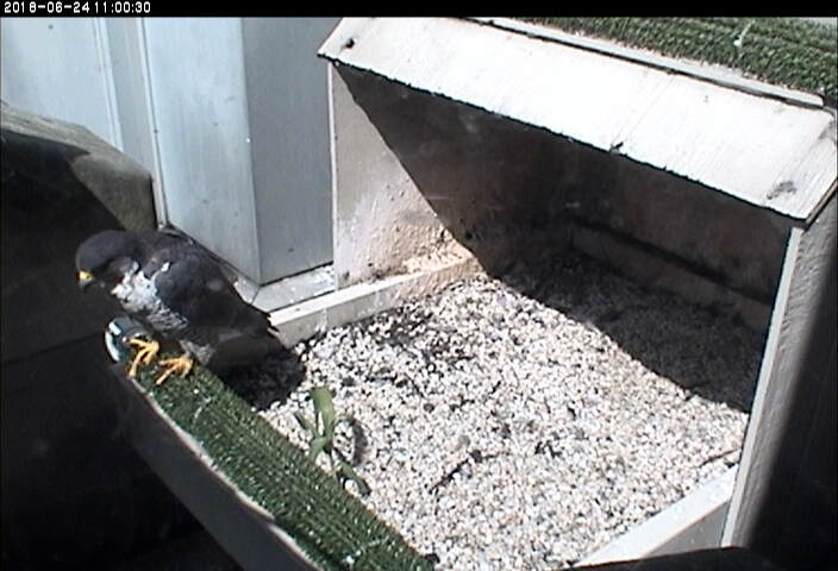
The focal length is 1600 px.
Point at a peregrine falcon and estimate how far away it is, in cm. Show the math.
Pixel: (172, 296)
Opposite edges: (83, 242), (279, 349)
Span in the image = √((279 − 83)² + (349 − 242)²) = 223 px
Actual span ≈ 33.9 cm
Depth = focal length × actual span ÷ span in the image = 1600 × 33.9 ÷ 223 = 243.2 cm
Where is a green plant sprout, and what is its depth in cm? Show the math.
Pixel: (327, 437)
Opposite edges: (310, 393), (362, 495)
Span in the image = √((362 − 310)² + (495 − 393)²) = 114 px
Actual span ≈ 17.9 cm
Depth = focal length × actual span ÷ span in the image = 1600 × 17.9 ÷ 114 = 251.2 cm
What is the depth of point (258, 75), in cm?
312.0
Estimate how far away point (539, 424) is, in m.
2.686
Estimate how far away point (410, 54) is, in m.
2.561
